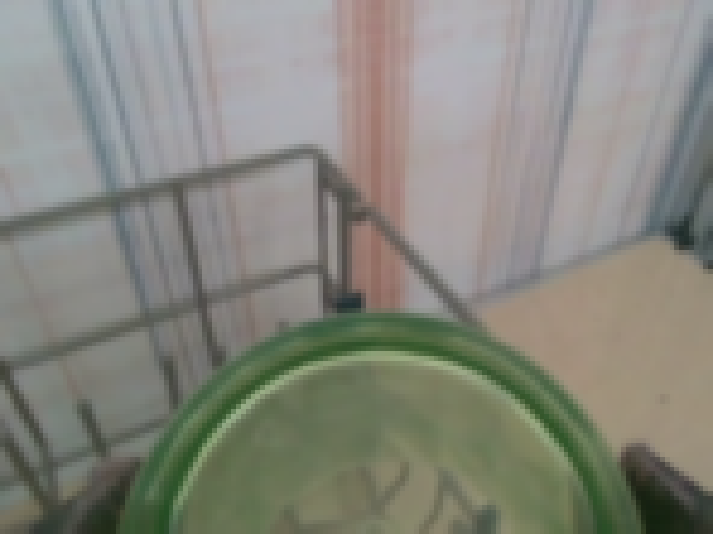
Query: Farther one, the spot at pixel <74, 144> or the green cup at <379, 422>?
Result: spot at pixel <74, 144>
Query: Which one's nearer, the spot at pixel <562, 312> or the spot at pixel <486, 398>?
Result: spot at pixel <486, 398>
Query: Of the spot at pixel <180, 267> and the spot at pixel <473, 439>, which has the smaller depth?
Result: spot at pixel <473, 439>
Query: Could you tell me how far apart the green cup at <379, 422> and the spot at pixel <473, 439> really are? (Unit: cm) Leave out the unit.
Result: 1.2
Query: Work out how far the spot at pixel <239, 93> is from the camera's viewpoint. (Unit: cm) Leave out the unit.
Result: 30.2
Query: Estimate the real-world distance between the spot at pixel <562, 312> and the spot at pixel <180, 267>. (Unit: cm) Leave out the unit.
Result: 25.9
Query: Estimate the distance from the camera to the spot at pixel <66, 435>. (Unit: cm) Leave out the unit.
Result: 35.1
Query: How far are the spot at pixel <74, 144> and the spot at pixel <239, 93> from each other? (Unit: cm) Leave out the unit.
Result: 7.6
